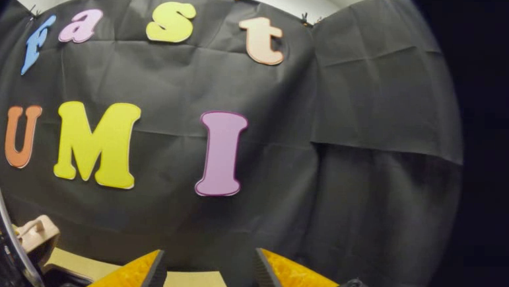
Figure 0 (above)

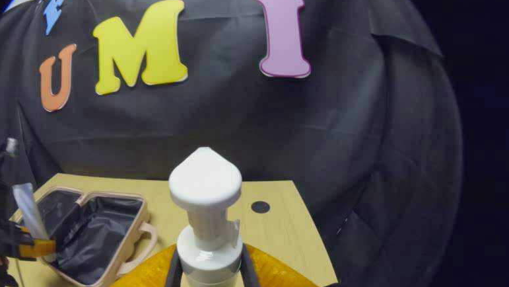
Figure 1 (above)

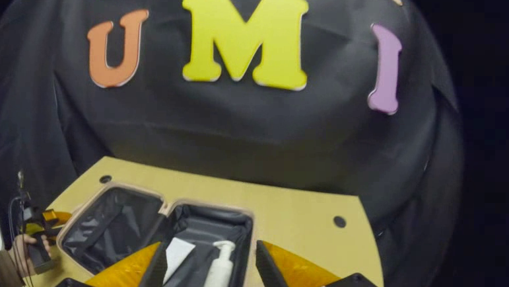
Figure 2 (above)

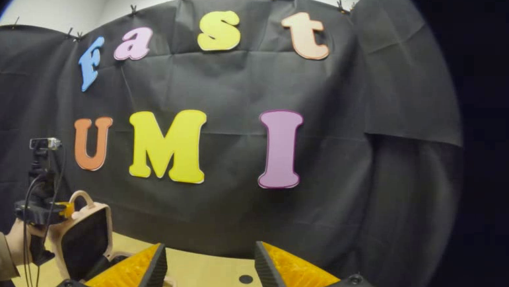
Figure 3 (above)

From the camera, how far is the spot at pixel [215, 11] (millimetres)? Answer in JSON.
{"estimate_mm": 831}

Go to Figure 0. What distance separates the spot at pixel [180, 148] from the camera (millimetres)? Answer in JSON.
{"estimate_mm": 681}

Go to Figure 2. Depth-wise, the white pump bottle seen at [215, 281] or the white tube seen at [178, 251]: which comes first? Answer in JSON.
{"estimate": "white pump bottle"}

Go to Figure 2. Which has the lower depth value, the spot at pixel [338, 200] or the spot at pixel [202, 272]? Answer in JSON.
{"estimate": "spot at pixel [202, 272]"}

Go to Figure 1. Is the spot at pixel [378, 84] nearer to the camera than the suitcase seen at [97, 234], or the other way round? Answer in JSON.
{"estimate": "suitcase seen at [97, 234]"}

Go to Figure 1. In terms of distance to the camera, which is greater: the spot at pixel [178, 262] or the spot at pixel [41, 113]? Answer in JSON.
{"estimate": "spot at pixel [41, 113]"}

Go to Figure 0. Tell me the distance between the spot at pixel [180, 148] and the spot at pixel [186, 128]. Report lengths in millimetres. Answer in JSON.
{"estimate_mm": 79}

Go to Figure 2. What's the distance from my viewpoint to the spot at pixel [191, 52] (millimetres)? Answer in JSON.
{"estimate_mm": 584}

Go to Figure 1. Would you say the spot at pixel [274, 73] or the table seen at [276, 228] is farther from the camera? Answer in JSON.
{"estimate": "spot at pixel [274, 73]"}

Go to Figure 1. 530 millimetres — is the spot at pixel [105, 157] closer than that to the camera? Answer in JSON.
{"estimate": false}

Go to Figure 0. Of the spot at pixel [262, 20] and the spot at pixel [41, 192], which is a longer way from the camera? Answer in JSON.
{"estimate": "spot at pixel [262, 20]"}

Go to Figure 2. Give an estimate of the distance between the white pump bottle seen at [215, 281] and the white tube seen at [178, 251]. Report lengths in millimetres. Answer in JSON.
{"estimate_mm": 130}

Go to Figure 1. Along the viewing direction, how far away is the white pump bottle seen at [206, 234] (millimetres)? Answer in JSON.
{"estimate_mm": 98}

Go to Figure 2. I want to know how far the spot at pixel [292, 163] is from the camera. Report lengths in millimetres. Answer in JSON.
{"estimate_mm": 731}

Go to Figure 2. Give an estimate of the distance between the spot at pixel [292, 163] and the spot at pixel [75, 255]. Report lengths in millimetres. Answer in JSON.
{"estimate_mm": 707}

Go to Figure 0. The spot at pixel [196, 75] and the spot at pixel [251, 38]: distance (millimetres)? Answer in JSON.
{"estimate_mm": 321}

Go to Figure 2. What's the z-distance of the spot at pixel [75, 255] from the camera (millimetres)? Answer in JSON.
{"estimate_mm": 286}

